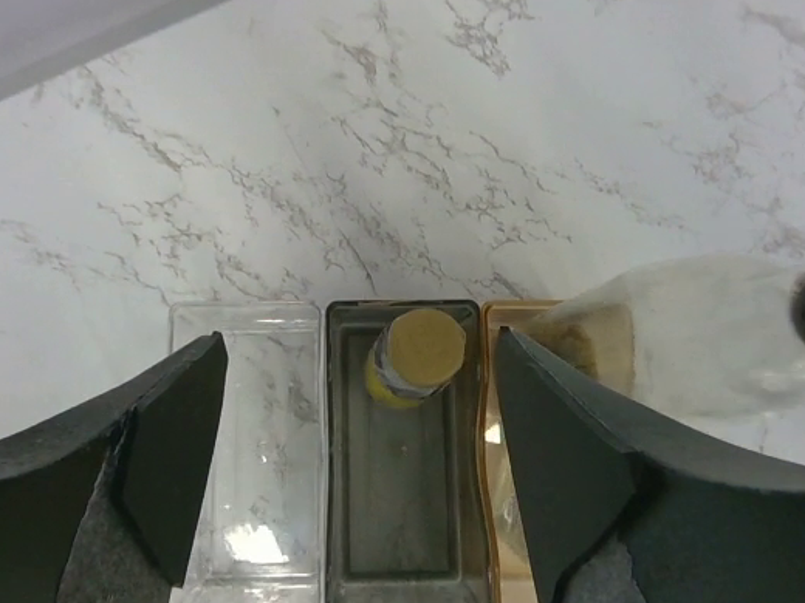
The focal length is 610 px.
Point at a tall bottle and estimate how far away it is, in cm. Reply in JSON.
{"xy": [715, 336], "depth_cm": 17.4}
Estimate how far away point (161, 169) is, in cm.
39.7
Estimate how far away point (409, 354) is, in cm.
22.1
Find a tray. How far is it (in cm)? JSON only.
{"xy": [254, 572], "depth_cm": 34.8}
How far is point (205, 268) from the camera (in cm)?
38.4
